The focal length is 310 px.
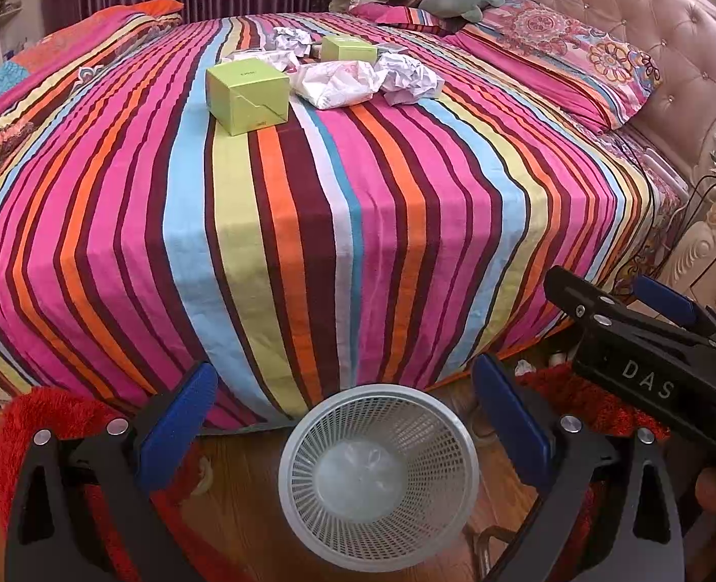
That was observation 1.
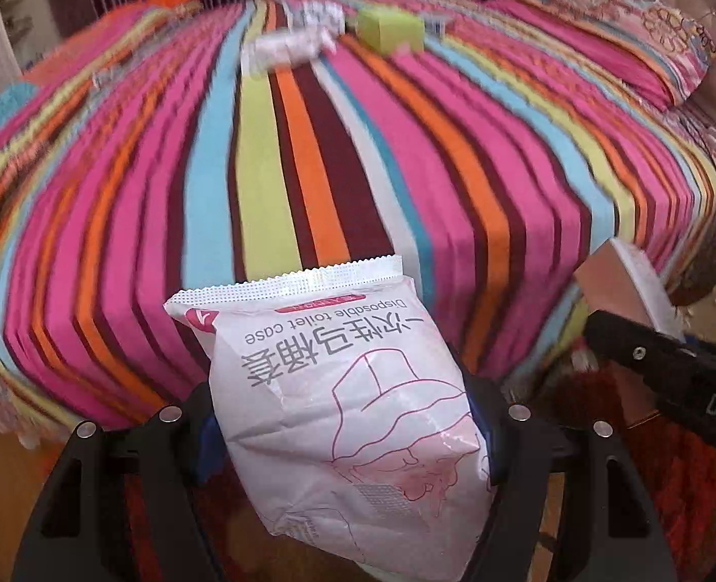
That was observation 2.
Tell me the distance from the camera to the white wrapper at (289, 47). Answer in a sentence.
In this image, the depth of the white wrapper at (289, 47) is roughly 24.6 cm.
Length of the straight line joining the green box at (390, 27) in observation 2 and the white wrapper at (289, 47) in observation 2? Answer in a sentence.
In the real scene, the green box at (390, 27) in observation 2 and the white wrapper at (289, 47) in observation 2 are separated by 11.3 cm, point to point.
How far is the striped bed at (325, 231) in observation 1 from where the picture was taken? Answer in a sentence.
The estimated depth of the striped bed at (325, 231) in observation 1 from the camera is 20.9 cm.
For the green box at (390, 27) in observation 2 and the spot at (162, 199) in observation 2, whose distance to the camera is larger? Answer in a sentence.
Comparing how far the green box at (390, 27) in observation 2 and the spot at (162, 199) in observation 2 are from the camera, the farther is the green box at (390, 27) in observation 2.
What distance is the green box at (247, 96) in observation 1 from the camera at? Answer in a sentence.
The estimated depth of the green box at (247, 96) in observation 1 from the camera is 20.7 cm.
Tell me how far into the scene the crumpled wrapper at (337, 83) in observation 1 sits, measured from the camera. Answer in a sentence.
The camera is separated from the crumpled wrapper at (337, 83) in observation 1 by 26.2 cm.
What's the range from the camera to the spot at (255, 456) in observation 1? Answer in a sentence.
The range from the camera to the spot at (255, 456) in observation 1 is 51.3 cm.
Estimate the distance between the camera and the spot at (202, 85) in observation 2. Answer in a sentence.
The spot at (202, 85) in observation 2 is at a depth of 27.5 cm.
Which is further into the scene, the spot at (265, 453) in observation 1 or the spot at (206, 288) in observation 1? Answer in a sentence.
Of the spot at (265, 453) in observation 1 and the spot at (206, 288) in observation 1, the one farther from the camera is the spot at (265, 453) in observation 1.
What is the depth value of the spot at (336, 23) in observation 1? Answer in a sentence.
The distance from the camera to the spot at (336, 23) in observation 1 is 77.6 cm.
